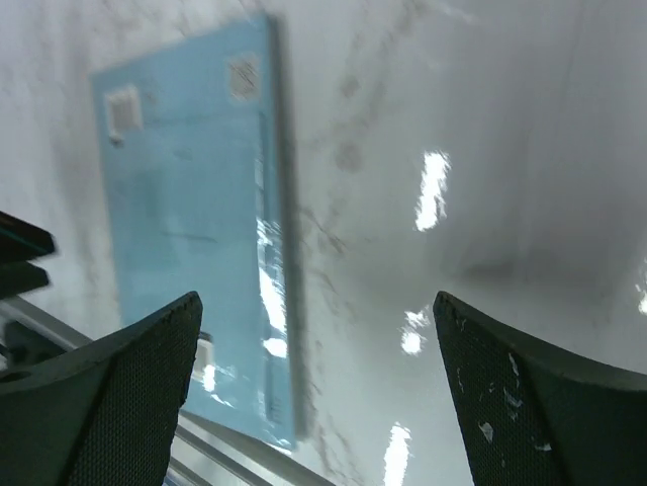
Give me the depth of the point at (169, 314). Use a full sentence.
The distance from the camera to the point at (169, 314) is 118 mm.
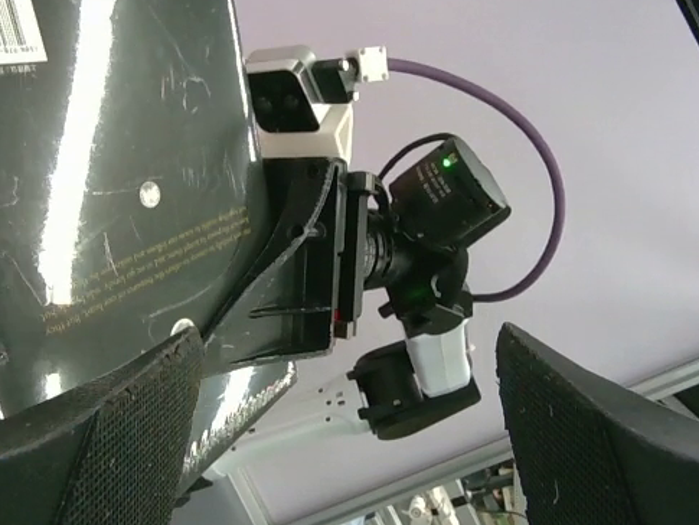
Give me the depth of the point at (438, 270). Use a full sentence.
The distance from the camera to the point at (438, 270) is 400 mm.
